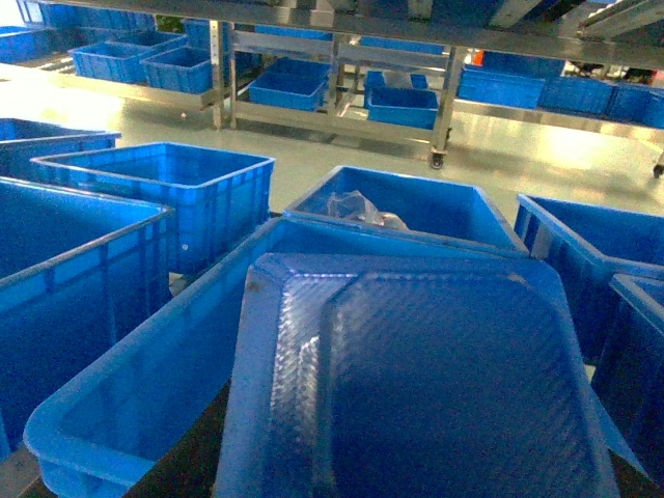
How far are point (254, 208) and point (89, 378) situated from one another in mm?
748

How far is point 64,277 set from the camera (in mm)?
387

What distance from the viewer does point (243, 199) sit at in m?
0.88

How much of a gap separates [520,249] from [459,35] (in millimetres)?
459

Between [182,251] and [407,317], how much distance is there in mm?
677

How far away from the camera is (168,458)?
0.246 ft

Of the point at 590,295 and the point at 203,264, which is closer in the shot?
the point at 590,295

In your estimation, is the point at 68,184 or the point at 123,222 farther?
the point at 68,184

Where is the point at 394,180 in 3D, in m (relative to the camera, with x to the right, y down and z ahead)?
(0.126, -0.185, 0.989)

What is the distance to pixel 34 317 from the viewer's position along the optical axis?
36.0cm

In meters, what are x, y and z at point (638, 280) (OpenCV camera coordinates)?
(0.370, 0.028, 0.518)

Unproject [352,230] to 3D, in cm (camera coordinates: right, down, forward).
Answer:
(1.5, -3.8, 57.9)

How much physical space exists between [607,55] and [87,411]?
0.94 metres

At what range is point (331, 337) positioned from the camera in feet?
0.28

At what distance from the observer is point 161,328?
29.5 cm

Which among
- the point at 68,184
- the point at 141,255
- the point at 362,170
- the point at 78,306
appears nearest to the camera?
the point at 78,306

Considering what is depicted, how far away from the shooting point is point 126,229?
1.527ft

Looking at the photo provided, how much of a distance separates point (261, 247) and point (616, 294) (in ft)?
1.50

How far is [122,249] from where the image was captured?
1.527 ft

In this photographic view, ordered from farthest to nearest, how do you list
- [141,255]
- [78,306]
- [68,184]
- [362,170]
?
[362,170] → [68,184] → [141,255] → [78,306]

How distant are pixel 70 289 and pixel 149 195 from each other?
0.31m

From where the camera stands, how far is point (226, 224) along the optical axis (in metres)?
0.81
